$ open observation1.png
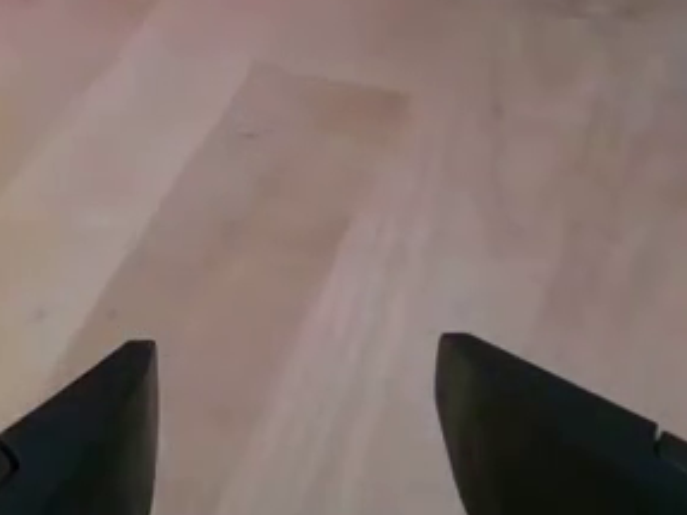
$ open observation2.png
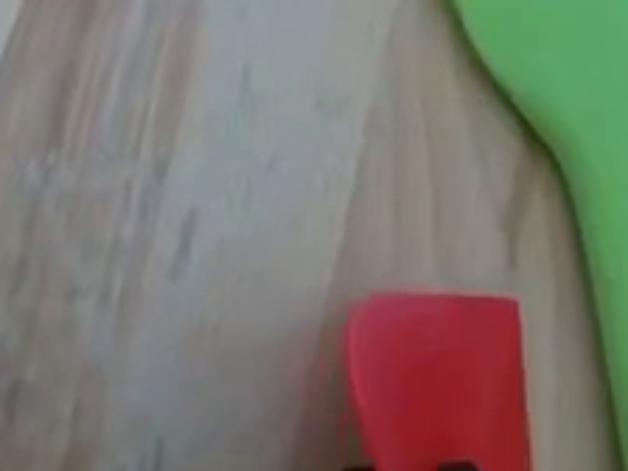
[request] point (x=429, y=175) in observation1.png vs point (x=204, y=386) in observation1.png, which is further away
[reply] point (x=429, y=175) in observation1.png
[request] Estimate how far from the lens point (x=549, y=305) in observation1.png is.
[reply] 0.176 meters
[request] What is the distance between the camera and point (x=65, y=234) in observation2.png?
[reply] 0.094 meters
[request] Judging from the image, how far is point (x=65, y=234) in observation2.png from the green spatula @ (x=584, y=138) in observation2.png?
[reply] 0.062 meters
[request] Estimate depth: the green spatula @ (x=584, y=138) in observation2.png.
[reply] 0.111 meters
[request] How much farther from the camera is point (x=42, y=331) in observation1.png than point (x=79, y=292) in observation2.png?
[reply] 0.082 meters
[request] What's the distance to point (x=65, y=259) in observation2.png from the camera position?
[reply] 0.093 meters
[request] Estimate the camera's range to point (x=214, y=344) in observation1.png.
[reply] 0.171 meters
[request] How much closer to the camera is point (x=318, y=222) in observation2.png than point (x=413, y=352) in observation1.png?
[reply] 0.067 meters
